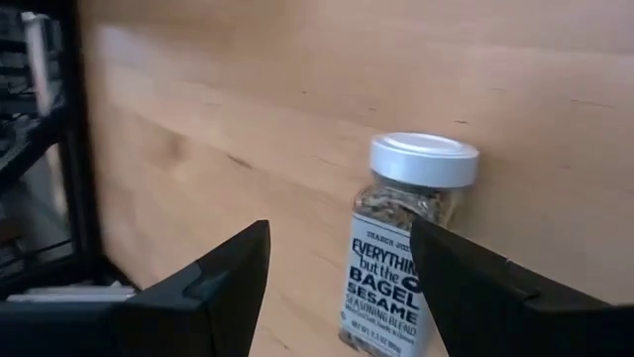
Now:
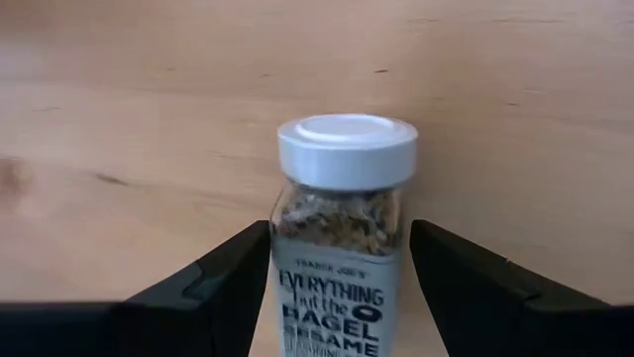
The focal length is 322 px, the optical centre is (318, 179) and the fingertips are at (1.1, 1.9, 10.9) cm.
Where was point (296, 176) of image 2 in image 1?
[377, 169]
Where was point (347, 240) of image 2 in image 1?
[406, 225]
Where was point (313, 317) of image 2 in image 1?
[371, 281]
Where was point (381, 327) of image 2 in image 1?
[421, 299]
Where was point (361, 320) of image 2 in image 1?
[407, 290]
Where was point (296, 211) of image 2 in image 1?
[373, 198]
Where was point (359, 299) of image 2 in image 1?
[408, 272]
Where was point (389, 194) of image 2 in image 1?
[447, 199]
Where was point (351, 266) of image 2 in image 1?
[406, 244]
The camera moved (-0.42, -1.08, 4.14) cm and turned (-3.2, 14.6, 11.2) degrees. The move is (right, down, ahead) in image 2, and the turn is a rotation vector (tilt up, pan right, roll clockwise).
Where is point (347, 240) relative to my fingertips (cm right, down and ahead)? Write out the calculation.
Same point in image 1: (406, 225)
Lens distortion: small
Corrected for the turn = (406, 225) rotated by (3.2, -14.6, -11.2) degrees = (327, 196)
Parallax in y = 196 − 240 = -44 px
Pixels from centre = 196 − 179 = 17 px
Depth = (focal length × move down − pixels from centre × move ahead) ÷ parallax = (322 × (-1.08) − 17 × 4.14) ÷ (-44) = (-347.76 − 70.38) ÷ (-44) = -418.14 ÷ (-44) = 9.5 cm
Right of the camera = (x − centre x) × depth ÷ focal length = (347 − 318) × 9.5 ÷ 322 = 0.9 cm
Down from the camera = (y − centre y) × depth ÷ focal length = (240 − 179) × 9.5 ÷ 322 = 1.8 cm
Offset = (right, down, depth) − fingertips = (0.9, 1.8, 9.5) − (1.1, 1.9, 10.9) = (-0.2, -0.1, -1.4) cm
If I closed now, would that point be between the fingertips? yes
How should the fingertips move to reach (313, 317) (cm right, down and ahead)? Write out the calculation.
Same point in image 1: (371, 281)
Lens distortion: small
Corrected for the turn = (371, 281) rotated by (3.2, -14.6, -11.2) degrees = (305, 256)
Parallax in y = 256 − 317 = -61 px
Pixels from centre = 256 − 179 = 77 px
Depth = (focal length × move down − pixels from centre × move ahead) ÷ parallax = (322 × (-1.08) − 77 × 4.14) ÷ (-61) = (-347.76 − 318.78) ÷ (-61) = -666.54 ÷ (-61) = 10.9 cm
Right of the camera = (x − centre x) × depth ÷ focal length = (313 − 318) × 10.9 ÷ 322 = -0.2 cm
Down from the camera = (y − centre y) × depth ÷ focal length = (317 − 179) × 10.9 ÷ 322 = 4.7 cm
Offset = (right, down, depth) − fingertips = (-0.2, 4.7, 10.9) − (1.1, 1.9, 10.9) = (-1.3, 2.8, 0.0) cm
If I closed now, would that point be between the fingertips? no
